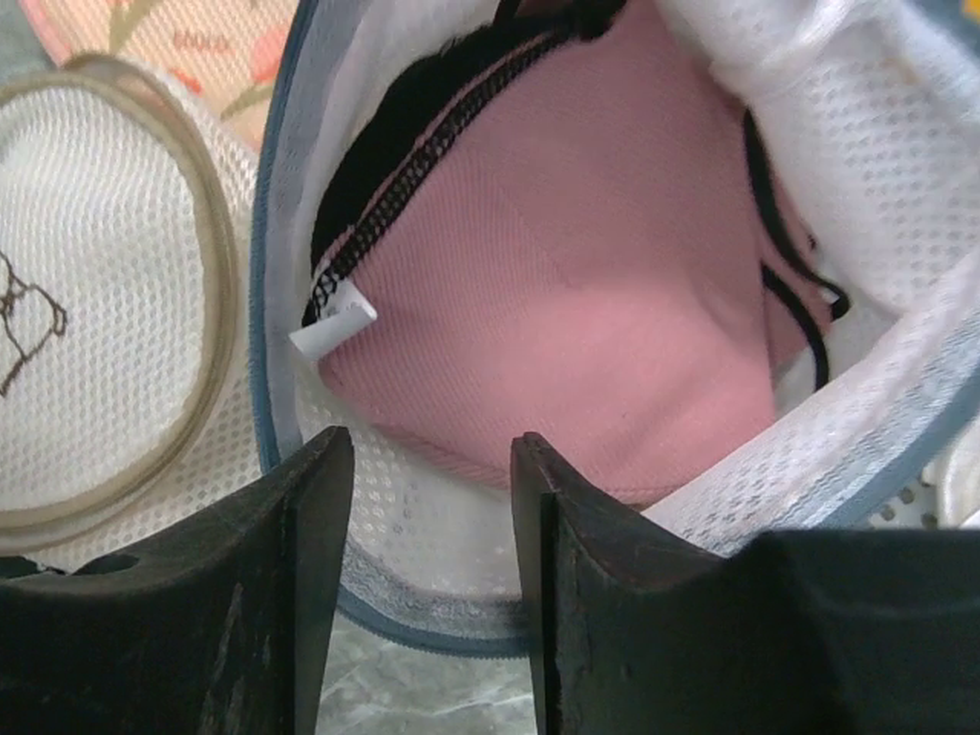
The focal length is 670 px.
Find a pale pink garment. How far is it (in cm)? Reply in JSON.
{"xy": [559, 274], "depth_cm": 18.7}
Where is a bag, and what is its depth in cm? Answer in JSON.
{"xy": [914, 137], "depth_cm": 14.6}
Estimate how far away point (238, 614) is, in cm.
7.3
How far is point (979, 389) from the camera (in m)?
0.13
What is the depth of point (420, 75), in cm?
16.4
